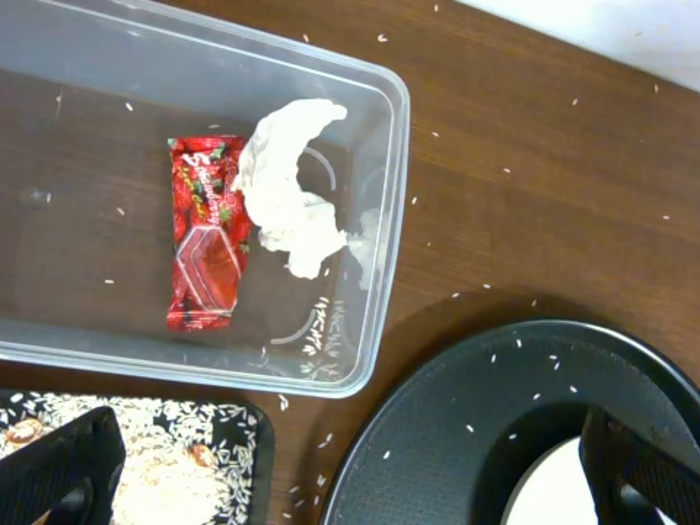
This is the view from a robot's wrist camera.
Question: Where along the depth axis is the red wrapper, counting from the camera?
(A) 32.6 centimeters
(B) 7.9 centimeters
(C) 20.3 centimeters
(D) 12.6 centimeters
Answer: (A) 32.6 centimeters

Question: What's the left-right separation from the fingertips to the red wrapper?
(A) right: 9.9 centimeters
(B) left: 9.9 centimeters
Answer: (B) left: 9.9 centimeters

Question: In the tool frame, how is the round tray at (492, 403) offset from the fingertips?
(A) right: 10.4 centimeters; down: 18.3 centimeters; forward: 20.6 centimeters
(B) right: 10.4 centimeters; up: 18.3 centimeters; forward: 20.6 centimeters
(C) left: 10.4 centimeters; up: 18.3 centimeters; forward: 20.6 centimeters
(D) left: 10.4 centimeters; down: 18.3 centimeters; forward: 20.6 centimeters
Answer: (A) right: 10.4 centimeters; down: 18.3 centimeters; forward: 20.6 centimeters

